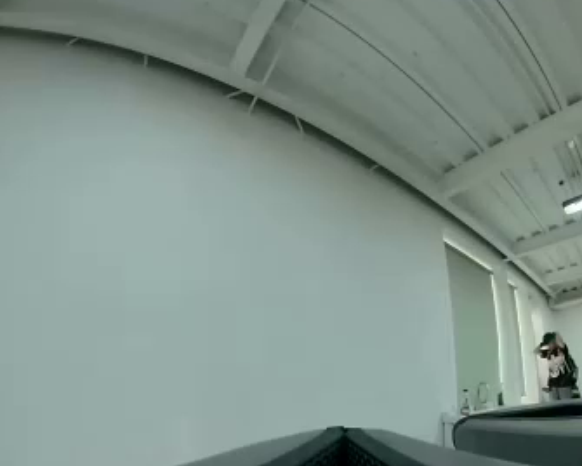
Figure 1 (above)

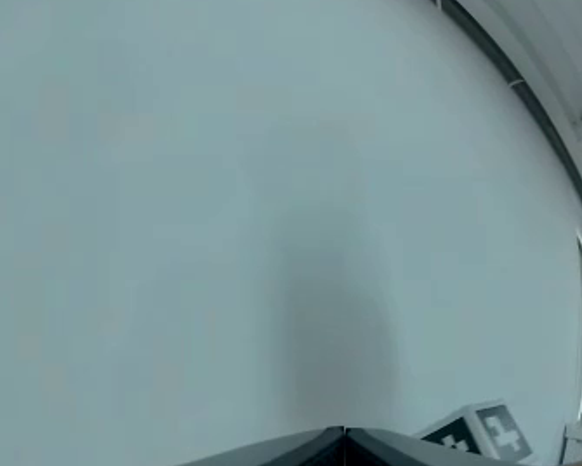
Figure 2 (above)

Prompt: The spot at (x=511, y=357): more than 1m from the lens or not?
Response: no

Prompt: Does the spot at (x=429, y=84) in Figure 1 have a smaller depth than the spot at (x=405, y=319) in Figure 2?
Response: no

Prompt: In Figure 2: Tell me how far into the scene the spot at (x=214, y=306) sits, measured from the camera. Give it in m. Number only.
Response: 0.35

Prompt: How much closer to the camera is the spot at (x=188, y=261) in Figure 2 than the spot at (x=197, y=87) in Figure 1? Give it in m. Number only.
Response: 1.30

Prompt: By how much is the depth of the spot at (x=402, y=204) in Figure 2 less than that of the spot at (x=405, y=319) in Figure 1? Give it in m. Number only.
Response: 1.06

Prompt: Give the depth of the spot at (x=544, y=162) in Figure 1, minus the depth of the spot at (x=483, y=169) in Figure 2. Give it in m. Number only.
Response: 1.00

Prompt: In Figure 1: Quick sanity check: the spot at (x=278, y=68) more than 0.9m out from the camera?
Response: yes

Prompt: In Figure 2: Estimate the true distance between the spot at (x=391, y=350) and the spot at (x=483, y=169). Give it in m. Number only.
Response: 0.73

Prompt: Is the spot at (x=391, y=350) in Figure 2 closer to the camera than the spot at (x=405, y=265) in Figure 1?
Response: yes

